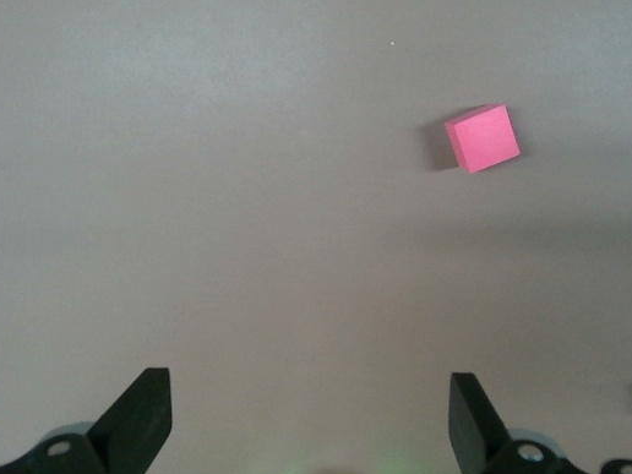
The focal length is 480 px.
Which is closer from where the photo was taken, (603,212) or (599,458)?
(603,212)

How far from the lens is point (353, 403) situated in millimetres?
699

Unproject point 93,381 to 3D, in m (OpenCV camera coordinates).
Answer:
(-0.332, 0.216, 0.733)

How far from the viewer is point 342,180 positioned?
23.91 inches

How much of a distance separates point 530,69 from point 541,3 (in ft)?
0.242

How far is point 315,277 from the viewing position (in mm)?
649

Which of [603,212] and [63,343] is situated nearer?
[603,212]

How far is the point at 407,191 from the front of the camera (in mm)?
603

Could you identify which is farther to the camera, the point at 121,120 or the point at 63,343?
the point at 63,343

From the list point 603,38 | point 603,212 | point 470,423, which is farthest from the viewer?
point 603,212

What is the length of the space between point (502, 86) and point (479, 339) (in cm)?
33.8

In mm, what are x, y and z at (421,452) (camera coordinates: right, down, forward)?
(159, 322, 711)

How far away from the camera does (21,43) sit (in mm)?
601

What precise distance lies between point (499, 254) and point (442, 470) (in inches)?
13.77

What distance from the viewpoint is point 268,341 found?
26.92 inches

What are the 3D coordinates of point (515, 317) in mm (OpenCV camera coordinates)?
(272, 110, 636)

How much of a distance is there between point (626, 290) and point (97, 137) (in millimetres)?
725

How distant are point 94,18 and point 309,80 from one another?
0.897 ft

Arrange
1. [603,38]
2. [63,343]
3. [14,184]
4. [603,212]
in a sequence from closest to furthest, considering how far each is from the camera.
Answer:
[603,38], [603,212], [14,184], [63,343]

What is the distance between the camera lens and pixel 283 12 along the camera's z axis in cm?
55.7

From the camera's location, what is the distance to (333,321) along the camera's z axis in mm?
665

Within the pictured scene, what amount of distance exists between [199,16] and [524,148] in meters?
0.430

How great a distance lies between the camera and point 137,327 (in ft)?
2.295
